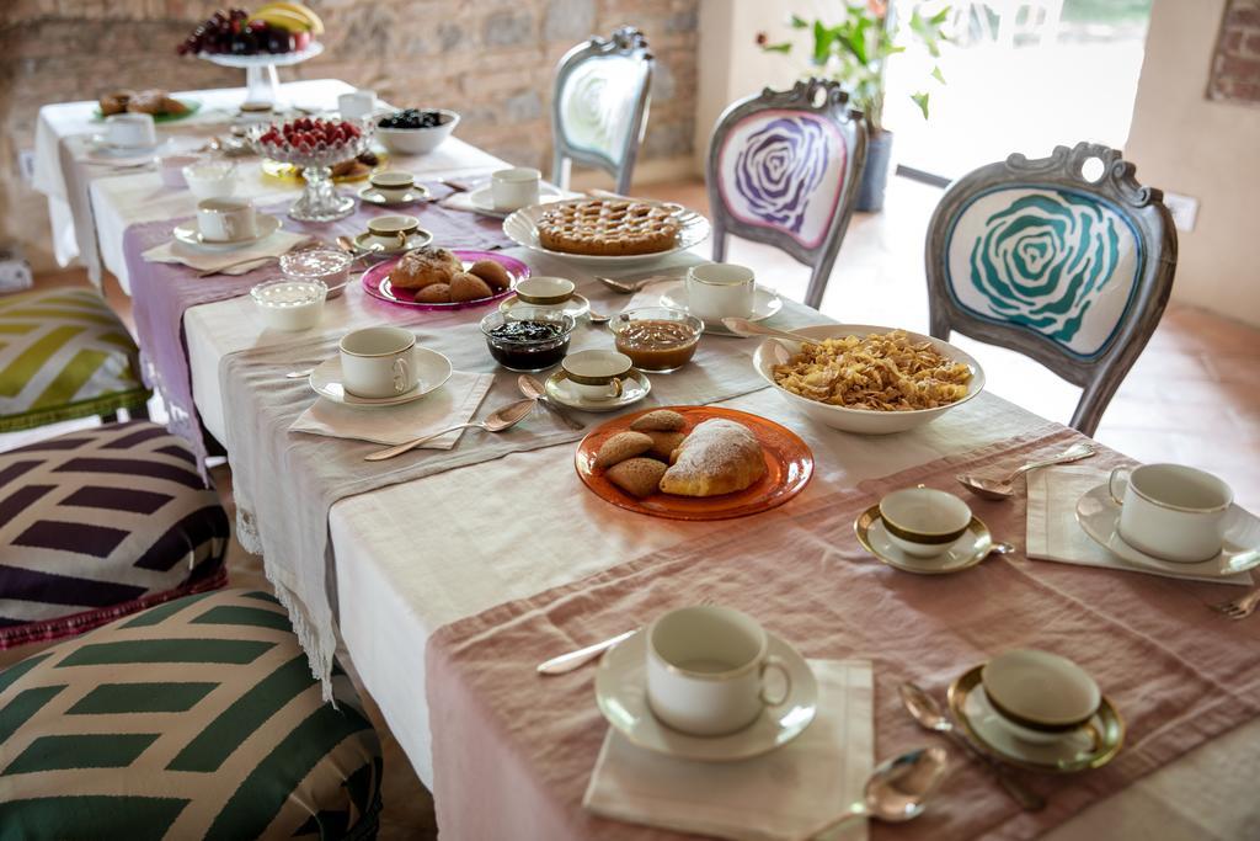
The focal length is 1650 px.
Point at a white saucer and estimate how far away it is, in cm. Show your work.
Position in the image: (671, 741)
Edges: (594, 698), (811, 719)
Span in the image = √((811 − 594)² + (719 − 698)²) = 218 px
Actual span ≈ 15.6 cm
Distance from the camera = focal length × actual span / span in the image = 1650 × 15.6 / 218 = 118.1 cm
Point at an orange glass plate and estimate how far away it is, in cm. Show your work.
Position in the image: (721, 507)
Edges: (577, 469), (811, 467)
Span in the image = √((811 − 577)² + (469 − 467)²) = 234 px
Actual span ≈ 21.1 cm
Distance from the camera = focal length × actual span / span in the image = 1650 × 21.1 / 234 = 148.8 cm
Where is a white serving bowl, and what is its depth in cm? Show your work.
Position in the image: (863, 415)
Edges: (752, 365), (980, 392)
Span in the image = √((980 − 752)² + (392 − 365)²) = 230 px
Actual span ≈ 21.4 cm
Distance from the camera = focal length × actual span / span in the image = 1650 × 21.4 / 230 = 153.5 cm
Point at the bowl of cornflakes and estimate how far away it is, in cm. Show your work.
Position in the image: (869, 377)
Edges: (752, 362), (982, 384)
Span in the image = √((982 − 752)² + (384 − 362)²) = 231 px
Actual span ≈ 22.1 cm
Distance from the camera = focal length × actual span / span in the image = 1650 × 22.1 / 231 = 157.9 cm
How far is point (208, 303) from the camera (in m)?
1.882
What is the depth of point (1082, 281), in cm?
188.7
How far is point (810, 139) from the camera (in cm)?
235.2
